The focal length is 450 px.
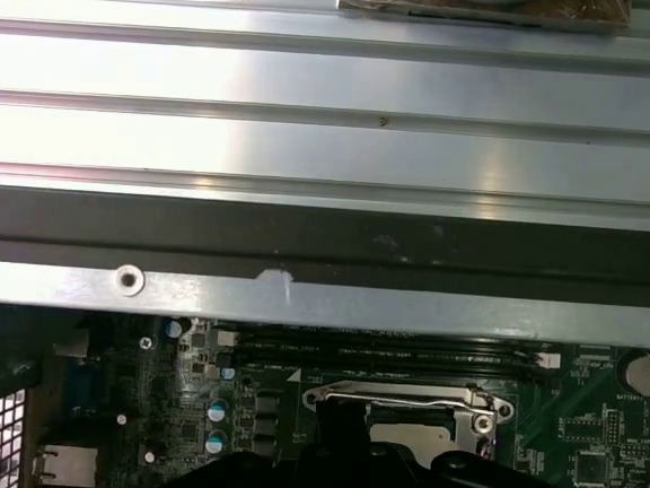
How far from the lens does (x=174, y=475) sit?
8.34 inches

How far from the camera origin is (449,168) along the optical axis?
24.7cm

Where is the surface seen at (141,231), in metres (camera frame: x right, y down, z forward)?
(-0.028, -0.002, 0.069)

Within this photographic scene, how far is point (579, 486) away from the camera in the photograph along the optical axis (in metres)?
0.219

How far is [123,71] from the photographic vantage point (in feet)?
0.797

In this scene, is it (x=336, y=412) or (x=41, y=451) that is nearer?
(x=336, y=412)

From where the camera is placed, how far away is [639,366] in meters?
0.217

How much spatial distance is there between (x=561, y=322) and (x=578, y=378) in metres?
0.182

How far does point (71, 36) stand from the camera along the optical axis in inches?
9.56

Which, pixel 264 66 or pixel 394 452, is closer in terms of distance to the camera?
pixel 394 452

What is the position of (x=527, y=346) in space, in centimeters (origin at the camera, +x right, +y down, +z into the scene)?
(9.5, 4.8, 21.1)

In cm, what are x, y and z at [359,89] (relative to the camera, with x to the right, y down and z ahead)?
(1.9, -8.5, 24.9)

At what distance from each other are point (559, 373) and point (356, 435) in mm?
144

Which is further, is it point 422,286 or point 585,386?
point 585,386

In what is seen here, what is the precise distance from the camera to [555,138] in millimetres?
252

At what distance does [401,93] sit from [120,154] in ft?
0.515

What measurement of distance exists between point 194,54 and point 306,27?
0.209ft

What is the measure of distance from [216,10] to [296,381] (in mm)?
204

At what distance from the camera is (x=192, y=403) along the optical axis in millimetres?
214

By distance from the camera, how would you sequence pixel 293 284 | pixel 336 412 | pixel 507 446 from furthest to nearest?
pixel 507 446
pixel 336 412
pixel 293 284

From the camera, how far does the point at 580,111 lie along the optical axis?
0.828 ft

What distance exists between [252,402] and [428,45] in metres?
0.212

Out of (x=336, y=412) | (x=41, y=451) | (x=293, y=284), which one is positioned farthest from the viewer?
(x=41, y=451)
